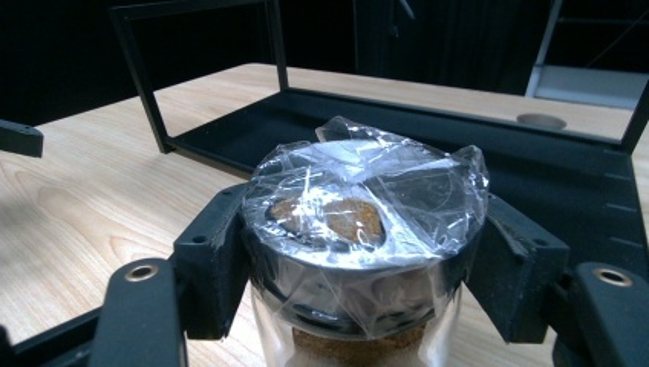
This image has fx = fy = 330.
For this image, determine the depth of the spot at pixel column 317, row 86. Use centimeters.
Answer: Somewhere near 41.2 cm.
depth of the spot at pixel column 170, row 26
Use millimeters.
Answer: Close to 1168 mm.
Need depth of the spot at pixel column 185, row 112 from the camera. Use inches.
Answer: 13.6 in from the camera.
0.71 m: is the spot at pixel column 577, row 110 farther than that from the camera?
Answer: Nope.
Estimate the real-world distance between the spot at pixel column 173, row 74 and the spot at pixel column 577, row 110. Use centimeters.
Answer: Just about 126.8 cm.
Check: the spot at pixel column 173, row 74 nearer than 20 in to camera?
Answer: Nope.
